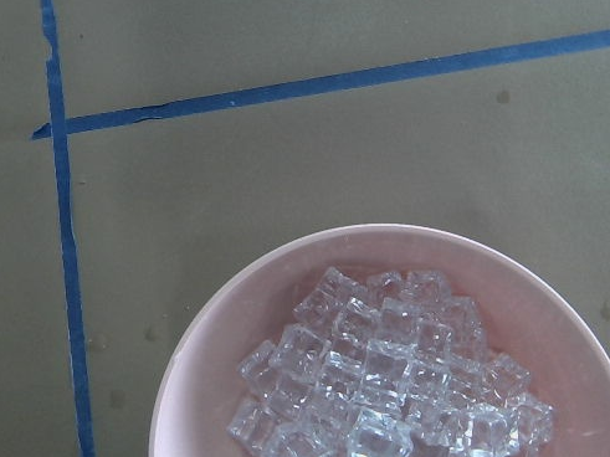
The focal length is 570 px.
- So how far away from us is the spot at pixel (x=250, y=270) in this picture, in inches?
= 9.9
- What is the distance between the camera and the spot at pixel (x=118, y=220), in inches?
= 14.0
- If I'm looking through this camera, how far away is the spot at pixel (x=34, y=159), in inches?
= 14.2
- The spot at pixel (x=582, y=18) or the spot at pixel (x=344, y=427): which one is farther away from the camera?
= spot at pixel (x=582, y=18)
- Which of the spot at pixel (x=353, y=381) and the spot at pixel (x=160, y=18) is at the greater distance from the camera?
= spot at pixel (x=160, y=18)
- How far is the spot at pixel (x=344, y=427) away from the spot at pixel (x=250, y=270), in inches?
= 4.0
